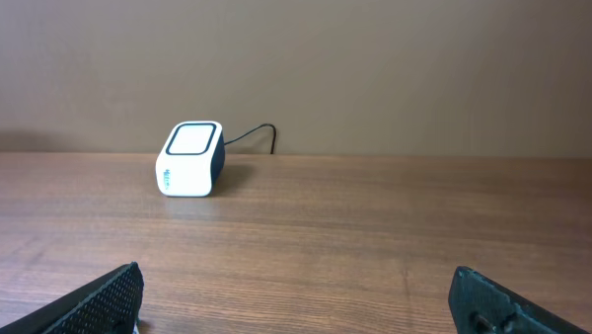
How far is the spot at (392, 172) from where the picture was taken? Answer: The depth is 55.2cm.
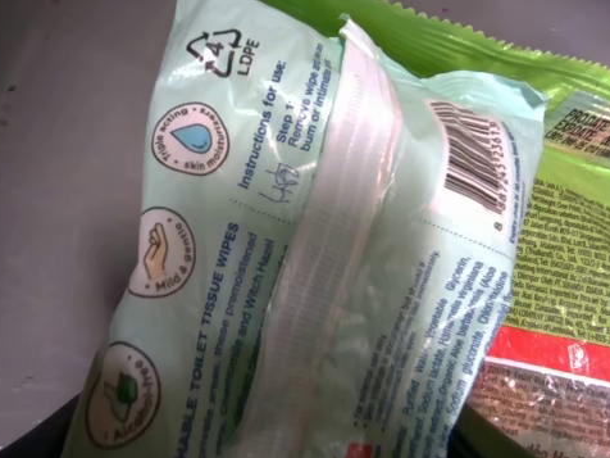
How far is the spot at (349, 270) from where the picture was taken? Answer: The depth is 7.2cm.
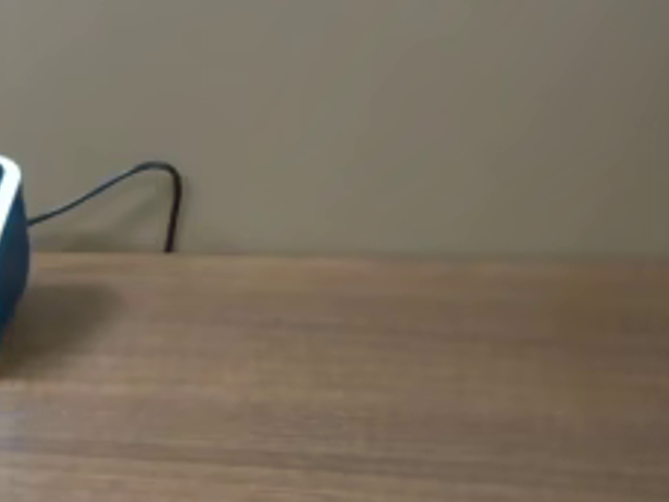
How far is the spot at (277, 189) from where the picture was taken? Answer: The depth is 62.1cm.
